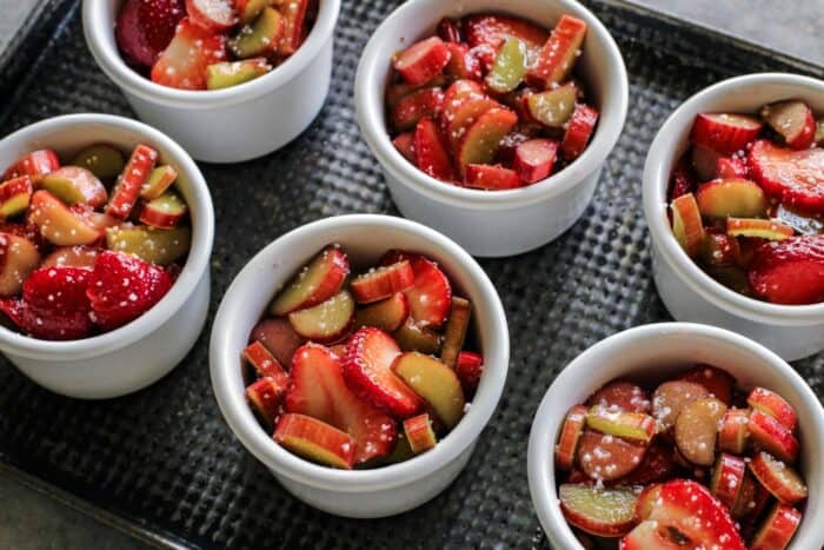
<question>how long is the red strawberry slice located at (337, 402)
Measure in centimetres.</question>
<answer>4 cm</answer>
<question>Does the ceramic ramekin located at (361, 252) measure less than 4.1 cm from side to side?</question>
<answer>no</answer>
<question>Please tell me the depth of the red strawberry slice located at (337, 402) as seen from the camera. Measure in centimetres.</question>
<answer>58 cm</answer>
